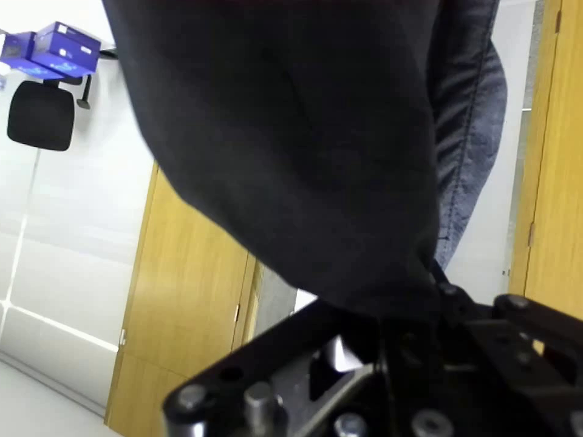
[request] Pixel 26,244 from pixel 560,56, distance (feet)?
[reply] About 13.6 feet, straight-line.
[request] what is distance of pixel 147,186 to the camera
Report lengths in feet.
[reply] 10.1 feet or so.
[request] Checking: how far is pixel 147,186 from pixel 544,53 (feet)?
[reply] Roughly 8.5 feet.
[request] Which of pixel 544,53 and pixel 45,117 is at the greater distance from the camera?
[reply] That would be pixel 45,117.
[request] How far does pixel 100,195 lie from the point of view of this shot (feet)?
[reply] It's about 11.0 feet away.
